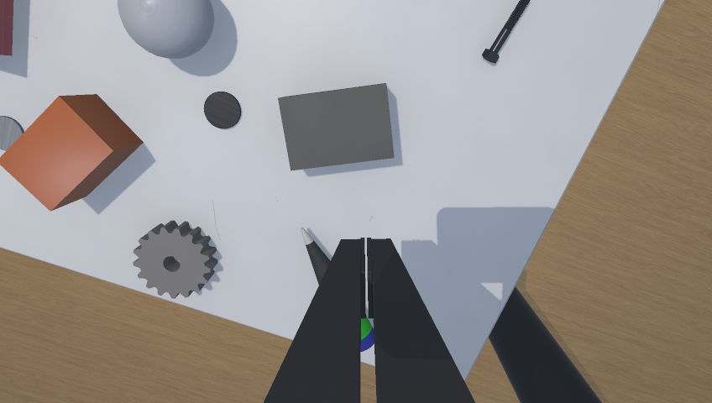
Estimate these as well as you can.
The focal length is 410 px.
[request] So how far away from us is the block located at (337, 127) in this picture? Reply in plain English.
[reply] As far as I can tell, the block located at (337, 127) is 0.212 m from the camera.
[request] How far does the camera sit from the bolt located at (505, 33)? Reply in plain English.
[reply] The camera's distance to the bolt located at (505, 33) comes out to 0.213 m.
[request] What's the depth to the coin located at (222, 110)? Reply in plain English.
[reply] The coin located at (222, 110) appears at a camera distance of 0.231 m.
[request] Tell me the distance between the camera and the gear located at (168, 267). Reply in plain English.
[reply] The gear located at (168, 267) appears at a camera distance of 0.250 m.
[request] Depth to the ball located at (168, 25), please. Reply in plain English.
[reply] The camera sees the ball located at (168, 25) at a depth of 0.184 m.
